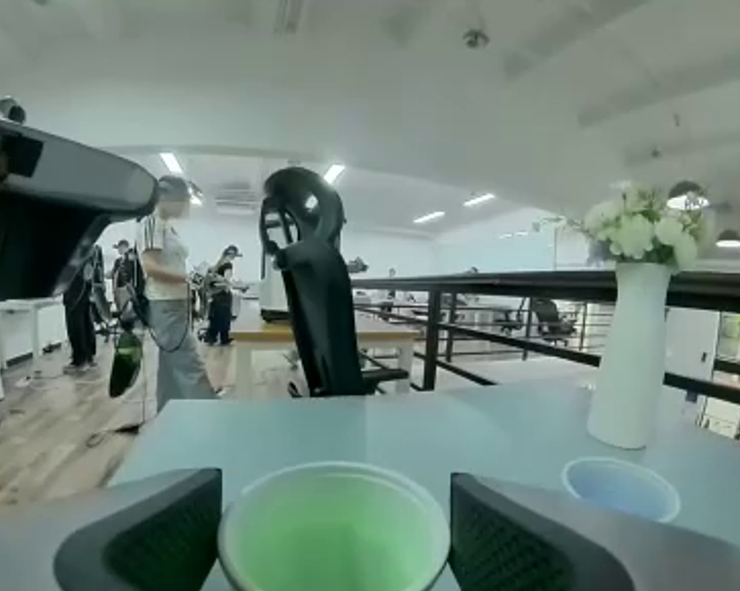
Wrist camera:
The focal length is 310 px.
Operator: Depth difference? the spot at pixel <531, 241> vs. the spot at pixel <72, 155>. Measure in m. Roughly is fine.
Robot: Approx. 5.0 m.
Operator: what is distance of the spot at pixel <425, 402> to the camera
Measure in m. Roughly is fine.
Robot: Approx. 0.5 m.
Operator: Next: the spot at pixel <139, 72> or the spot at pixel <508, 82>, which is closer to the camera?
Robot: The spot at pixel <139, 72>.
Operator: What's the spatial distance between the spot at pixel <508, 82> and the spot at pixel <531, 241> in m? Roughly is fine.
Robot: Approx. 2.6 m.
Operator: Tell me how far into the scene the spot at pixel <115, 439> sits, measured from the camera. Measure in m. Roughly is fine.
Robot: Approx. 1.5 m.
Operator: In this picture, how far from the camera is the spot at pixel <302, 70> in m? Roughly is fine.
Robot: Approx. 2.7 m.
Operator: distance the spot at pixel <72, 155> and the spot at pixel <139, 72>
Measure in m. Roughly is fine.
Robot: Approx. 3.6 m.
